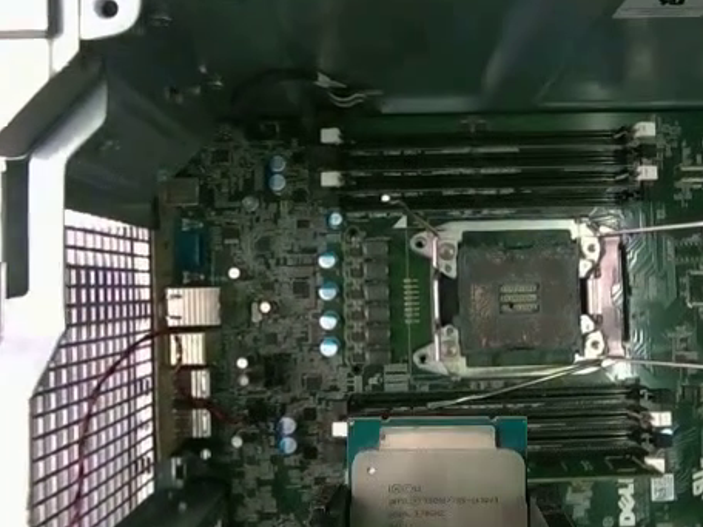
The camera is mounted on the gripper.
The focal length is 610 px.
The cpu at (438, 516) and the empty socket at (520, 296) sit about 6.4 inches from each other.
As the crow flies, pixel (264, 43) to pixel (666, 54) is 6.0 inches.
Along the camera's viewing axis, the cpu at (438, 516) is 5.7 inches out.
